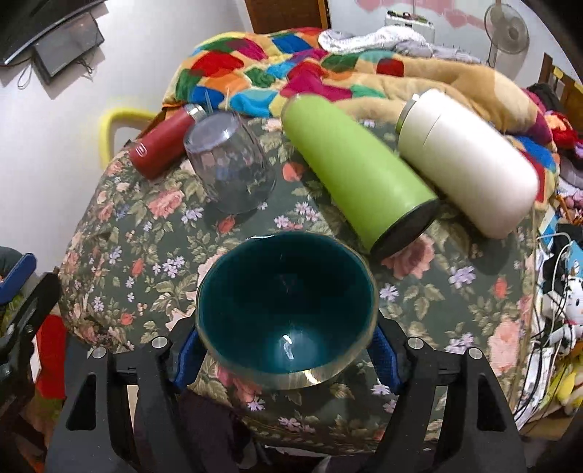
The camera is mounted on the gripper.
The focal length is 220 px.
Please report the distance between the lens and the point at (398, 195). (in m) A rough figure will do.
0.13 meters
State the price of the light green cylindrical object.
Can't tell from the photo.
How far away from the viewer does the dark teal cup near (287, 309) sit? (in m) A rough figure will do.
0.13 meters
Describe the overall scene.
A gripper holds a dark teal rounded object above a table covered with a floral pattern. Several cylindrical objects, including green, white, grey and red ones, lie or stand on the table. A colourful patterned blanket and assorted household clutter are behind and beside it.
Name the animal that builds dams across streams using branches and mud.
The beaver builds dams across streams.
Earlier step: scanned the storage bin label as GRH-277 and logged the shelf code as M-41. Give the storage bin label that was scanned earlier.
GRH-277
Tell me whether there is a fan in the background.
Yes, there is a small fan at the back of the room.
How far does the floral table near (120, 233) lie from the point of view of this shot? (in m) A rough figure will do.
0.26 meters
